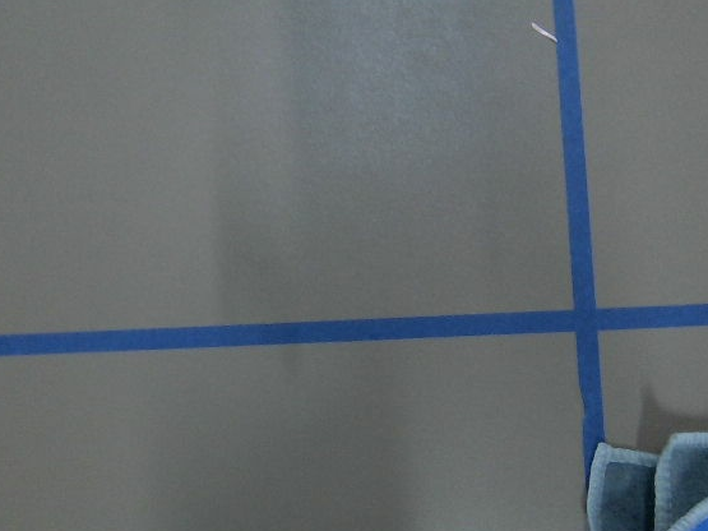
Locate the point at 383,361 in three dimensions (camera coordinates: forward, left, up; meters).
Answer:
(0.275, -0.014, -0.045)

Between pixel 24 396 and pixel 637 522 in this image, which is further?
pixel 24 396

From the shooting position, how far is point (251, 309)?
0.284 meters

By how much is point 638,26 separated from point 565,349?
16.1 centimetres

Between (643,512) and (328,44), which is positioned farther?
(328,44)

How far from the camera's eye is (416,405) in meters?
0.271

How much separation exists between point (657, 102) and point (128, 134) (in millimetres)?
258

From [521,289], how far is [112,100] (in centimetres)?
22.2

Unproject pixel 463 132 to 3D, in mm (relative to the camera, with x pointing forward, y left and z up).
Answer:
(283, -53, 64)

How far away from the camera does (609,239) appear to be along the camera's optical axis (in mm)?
272

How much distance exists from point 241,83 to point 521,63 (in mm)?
138

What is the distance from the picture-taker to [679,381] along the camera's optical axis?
263 mm

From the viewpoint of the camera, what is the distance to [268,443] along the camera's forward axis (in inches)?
10.88

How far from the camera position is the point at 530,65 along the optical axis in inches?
11.23

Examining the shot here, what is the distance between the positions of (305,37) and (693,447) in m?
0.264

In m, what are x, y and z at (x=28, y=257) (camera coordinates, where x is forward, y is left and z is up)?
(0.296, 0.160, 0.004)

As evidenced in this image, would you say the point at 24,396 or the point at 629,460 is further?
the point at 24,396

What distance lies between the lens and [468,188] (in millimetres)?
280

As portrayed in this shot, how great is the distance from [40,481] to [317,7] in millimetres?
266

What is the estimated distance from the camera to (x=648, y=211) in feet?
0.893

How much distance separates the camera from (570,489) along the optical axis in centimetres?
26.2
